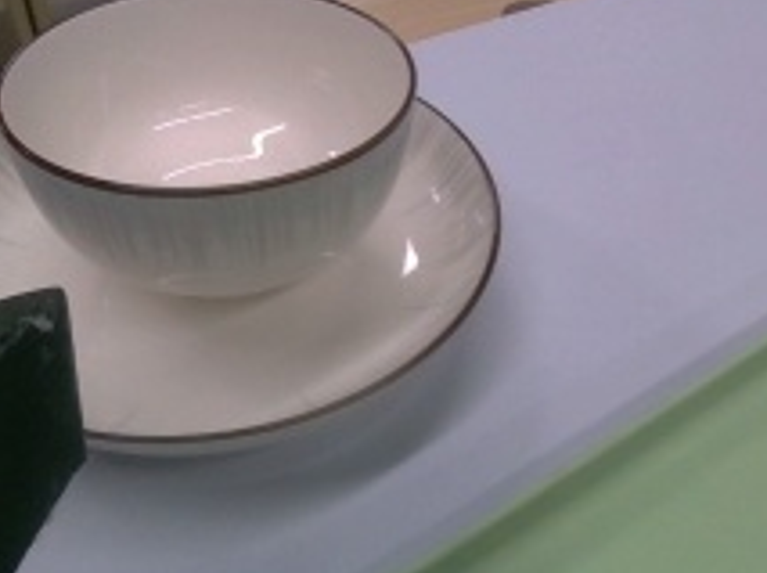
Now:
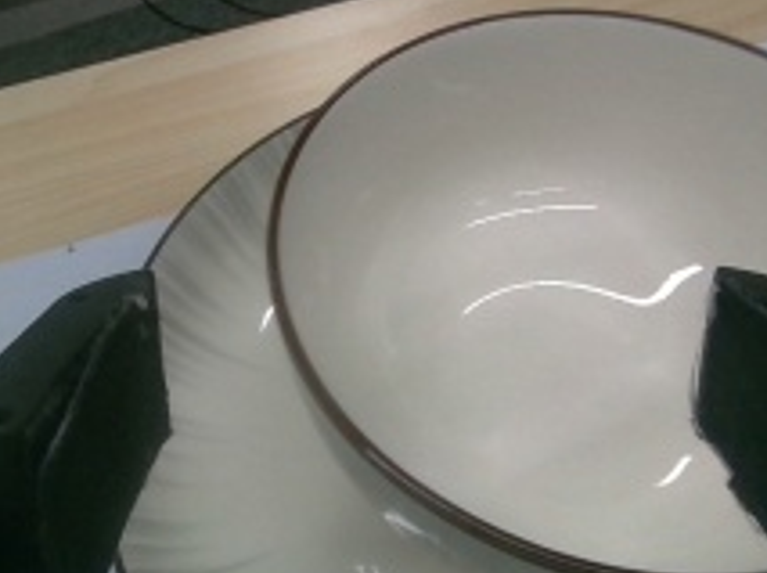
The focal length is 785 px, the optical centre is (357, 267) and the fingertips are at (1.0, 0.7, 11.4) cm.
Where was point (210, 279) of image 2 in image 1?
out of view
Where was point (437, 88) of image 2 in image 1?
[112, 39]
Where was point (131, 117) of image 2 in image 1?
out of view
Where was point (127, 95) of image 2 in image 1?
out of view
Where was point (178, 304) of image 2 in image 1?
out of view
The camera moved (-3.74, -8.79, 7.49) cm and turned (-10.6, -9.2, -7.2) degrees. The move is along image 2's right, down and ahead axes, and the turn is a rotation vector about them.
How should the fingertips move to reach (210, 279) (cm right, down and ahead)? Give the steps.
In image 1: out of view, so can't triangulate
Depth by eye ≈ 18.4 cm
Right of the camera = (x − centre x) × depth ÷ focal length = (210 − 357) × 18.4 ÷ 785 = -3.4 cm
Down from the camera = (y − centre y) × depth ÷ focal length = (279 − 267) × 18.4 ÷ 785 = 0.3 cm
From the fingertips = (right, down, depth) − fingertips = (-3.4, 0.3, 18.4) − (1.0, 0.7, 11.4) = (-4.4, -0.4, 7.0) cm
Is that point where the fingertips would close? no
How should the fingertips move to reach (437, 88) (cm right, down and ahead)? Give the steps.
In image 1: (112, 39)
Lens distortion: small
Without the rotation = (112, 39) rotated by (10.6, 9.2, 7.2) degrees = (272, -141)
Shift in y = -141 − 88 = -229 px
Pixels from centre = -141 − 267 = -408 px
Depth = (focal length × move down − pixels from centre × move ahead) ÷ shift = (785 × (-8.79) − (-408) × 7.49) ÷ (-229) = (-6900.15 − (-3055.92)) ÷ (-229) = -3844.23 ÷ (-229) = 16.8 cm
Right of the camera = (x − centre x) × depth ÷ focal length = (437 − 357) × 16.8 ÷ 785 = 1.7 cm
Down from the camera = (y − centre y) × depth ÷ focal length = (88 − 267) × 16.8 ÷ 785 = -3.8 cm
From the fingertips = (right, down, depth) − fingertips = (1.7, -3.8, 16.8) − (1.0, 0.7, 11.4) = (0.7, -4.5, 5.4) cm
Is that point where the fingertips would close? no
